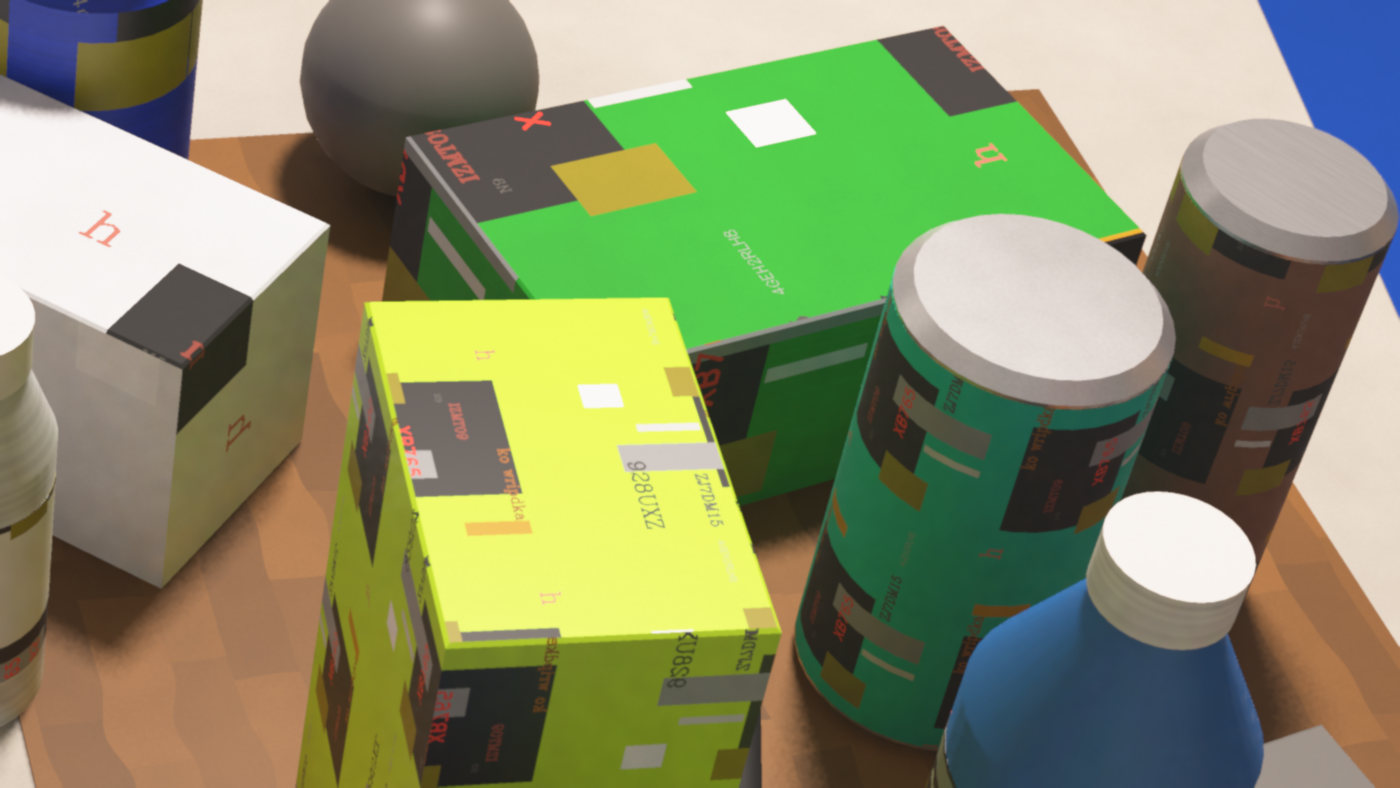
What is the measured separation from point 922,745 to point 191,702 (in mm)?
176

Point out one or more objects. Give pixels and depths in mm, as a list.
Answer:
- ball [410, 76]: 859 mm

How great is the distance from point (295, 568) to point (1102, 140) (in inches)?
12.83

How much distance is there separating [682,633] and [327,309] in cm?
30.4

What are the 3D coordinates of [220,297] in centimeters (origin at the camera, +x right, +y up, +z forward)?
(-11.2, 2.3, 74.8)

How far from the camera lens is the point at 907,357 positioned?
2.347ft

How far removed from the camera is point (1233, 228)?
2.432 feet

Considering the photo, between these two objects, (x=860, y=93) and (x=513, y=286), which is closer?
(x=513, y=286)

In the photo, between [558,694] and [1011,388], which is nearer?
[558,694]

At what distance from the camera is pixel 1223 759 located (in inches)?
24.65

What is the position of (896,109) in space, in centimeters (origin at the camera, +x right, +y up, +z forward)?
(5.4, 7.8, 87.1)

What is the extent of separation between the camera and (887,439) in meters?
0.730

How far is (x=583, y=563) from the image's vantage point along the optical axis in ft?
1.945

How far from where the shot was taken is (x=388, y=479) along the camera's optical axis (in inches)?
24.35

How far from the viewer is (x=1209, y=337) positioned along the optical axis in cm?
75.9

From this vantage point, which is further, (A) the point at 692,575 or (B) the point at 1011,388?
(B) the point at 1011,388

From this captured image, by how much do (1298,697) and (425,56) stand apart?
28.6cm

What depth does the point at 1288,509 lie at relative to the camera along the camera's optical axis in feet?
2.865
